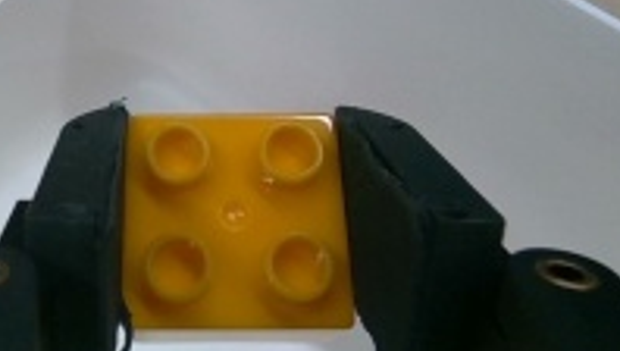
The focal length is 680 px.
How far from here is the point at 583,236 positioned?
0.209m

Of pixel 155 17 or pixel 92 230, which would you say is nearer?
pixel 92 230

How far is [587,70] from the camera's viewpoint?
0.556 feet

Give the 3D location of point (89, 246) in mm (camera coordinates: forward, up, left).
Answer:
(70, -8, 23)

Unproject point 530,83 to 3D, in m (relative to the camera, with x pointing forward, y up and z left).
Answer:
(0.183, 0.024, -0.054)

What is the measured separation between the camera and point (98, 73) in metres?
0.282

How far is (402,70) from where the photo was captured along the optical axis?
0.209m

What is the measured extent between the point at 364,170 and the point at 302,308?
0.068 ft

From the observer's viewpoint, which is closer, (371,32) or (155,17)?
(371,32)

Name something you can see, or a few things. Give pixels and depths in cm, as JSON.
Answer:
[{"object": "white bin", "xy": [605, 76], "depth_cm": 16.7}]

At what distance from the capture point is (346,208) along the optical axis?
98 mm

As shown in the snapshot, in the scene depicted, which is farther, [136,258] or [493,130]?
[493,130]

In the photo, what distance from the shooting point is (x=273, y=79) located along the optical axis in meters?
0.255

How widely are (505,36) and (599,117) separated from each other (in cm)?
2.9

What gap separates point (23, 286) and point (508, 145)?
164 mm

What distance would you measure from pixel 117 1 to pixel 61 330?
206 mm

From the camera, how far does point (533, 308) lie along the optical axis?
0.230ft

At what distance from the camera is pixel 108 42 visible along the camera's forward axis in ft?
0.892
